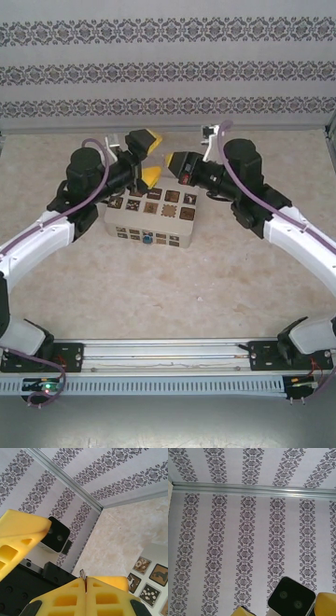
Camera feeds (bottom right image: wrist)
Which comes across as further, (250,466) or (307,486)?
(307,486)

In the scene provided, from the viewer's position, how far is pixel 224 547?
0.726m

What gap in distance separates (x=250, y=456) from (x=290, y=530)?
0.356 m

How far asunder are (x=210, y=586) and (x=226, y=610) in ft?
0.396

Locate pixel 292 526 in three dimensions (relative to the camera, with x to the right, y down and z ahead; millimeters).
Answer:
(180, -21, 773)

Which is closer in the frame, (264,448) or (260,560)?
(264,448)

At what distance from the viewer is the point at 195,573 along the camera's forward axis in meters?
0.687

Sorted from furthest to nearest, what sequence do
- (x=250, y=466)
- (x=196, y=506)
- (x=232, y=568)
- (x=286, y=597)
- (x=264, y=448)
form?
(x=196, y=506) > (x=232, y=568) > (x=250, y=466) > (x=264, y=448) > (x=286, y=597)

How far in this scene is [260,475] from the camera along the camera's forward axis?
0.700 metres

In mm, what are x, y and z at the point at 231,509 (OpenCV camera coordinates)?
(-98, -106, 770)

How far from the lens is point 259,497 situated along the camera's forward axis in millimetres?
793

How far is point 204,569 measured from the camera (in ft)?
2.280

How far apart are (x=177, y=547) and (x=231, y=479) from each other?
0.384 metres

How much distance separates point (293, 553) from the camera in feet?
2.442

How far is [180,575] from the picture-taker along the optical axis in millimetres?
679

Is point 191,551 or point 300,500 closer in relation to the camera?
point 191,551

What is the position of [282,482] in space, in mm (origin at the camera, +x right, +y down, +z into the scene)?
(130, -215, 746)

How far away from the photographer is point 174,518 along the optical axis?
737 millimetres

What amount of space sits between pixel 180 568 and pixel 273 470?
0.559 m

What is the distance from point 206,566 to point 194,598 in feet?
0.459

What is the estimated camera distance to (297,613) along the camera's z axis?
0.178 meters

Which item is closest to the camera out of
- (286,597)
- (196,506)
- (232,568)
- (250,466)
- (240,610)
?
(240,610)

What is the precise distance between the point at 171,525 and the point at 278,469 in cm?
51.8
